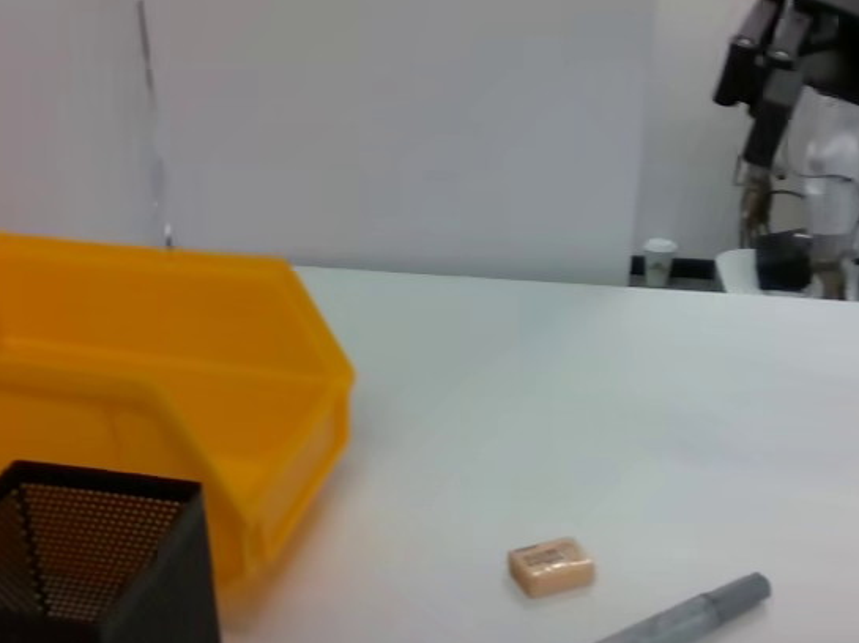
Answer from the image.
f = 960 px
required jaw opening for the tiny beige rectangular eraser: 23 mm
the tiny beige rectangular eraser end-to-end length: 36 mm
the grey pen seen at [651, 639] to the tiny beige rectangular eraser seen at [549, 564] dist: 56 mm
